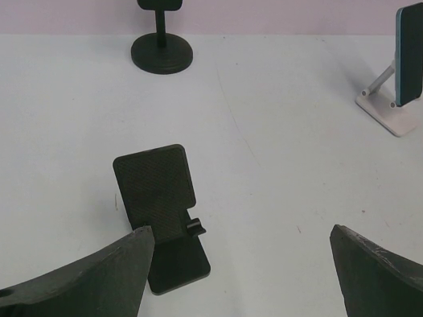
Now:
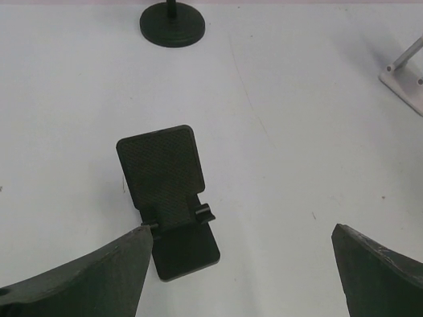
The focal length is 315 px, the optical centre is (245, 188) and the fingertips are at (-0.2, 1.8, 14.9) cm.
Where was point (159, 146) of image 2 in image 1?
[153, 164]
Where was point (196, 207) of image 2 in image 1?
[187, 222]
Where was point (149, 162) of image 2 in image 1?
[143, 178]
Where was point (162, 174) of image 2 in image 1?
[156, 189]
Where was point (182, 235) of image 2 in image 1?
[173, 249]
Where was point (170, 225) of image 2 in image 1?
[162, 239]
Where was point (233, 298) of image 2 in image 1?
[224, 309]
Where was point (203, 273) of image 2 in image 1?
[194, 286]
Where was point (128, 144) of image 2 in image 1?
[124, 162]
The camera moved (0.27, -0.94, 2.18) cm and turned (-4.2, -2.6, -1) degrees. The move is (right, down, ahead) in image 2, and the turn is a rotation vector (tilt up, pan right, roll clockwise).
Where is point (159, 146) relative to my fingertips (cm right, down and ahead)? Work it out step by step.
In image 1: (153, 164)
Lens distortion: small
Corrected for the turn = (153, 164) rotated by (4.2, 2.6, 1) degrees = (168, 140)
Disparity in x = 168 − 159 = 9 px, too small to triangulate
Depth ≈ 28.1 cm
Right of the camera = (x − centre x) × depth ÷ focal length = (159 − 245) × 28.1 ÷ 315 = -7.7 cm
Down from the camera = (y − centre y) × depth ÷ focal length = (146 − 188) × 28.1 ÷ 315 = -3.7 cm
Offset = (right, down, depth) − fingertips = (-7.7, -3.7, 28.1) − (-0.2, 1.8, 14.9) = (-7.5, -5.5, 13.2) cm
Between the fingers? no
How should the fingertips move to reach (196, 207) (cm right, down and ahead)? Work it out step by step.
In image 1: (187, 222)
Lens distortion: small
Corrected for the turn = (187, 222) rotated by (4.2, 2.6, 1) degrees = (202, 198)
Disparity in y = 198 − 207 = -9 px, too small to triangulate
Depth ≈ 31.5 cm
Right of the camera = (x − centre x) × depth ÷ focal length = (196 − 245) × 31.5 ÷ 315 = -4.9 cm
Down from the camera = (y − centre y) × depth ÷ focal length = (207 − 188) × 31.5 ÷ 315 = 1.9 cm
Offset = (right, down, depth) − fingertips = (-4.9, 1.9, 31.5) − (-0.2, 1.8, 14.9) = (-4.7, 0.1, 16.6) cm
Between the fingers? no
